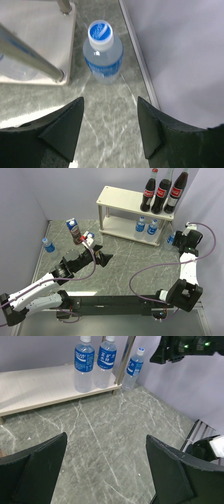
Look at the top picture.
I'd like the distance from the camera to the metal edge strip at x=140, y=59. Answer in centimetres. 37.7 cm
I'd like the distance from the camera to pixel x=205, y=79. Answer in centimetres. 19.1 cm
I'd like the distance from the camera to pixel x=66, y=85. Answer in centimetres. 35.3 cm
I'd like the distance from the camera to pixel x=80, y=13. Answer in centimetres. 39.2 cm
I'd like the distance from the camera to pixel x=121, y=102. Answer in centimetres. 35.1 cm
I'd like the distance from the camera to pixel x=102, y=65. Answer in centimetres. 19.8 cm
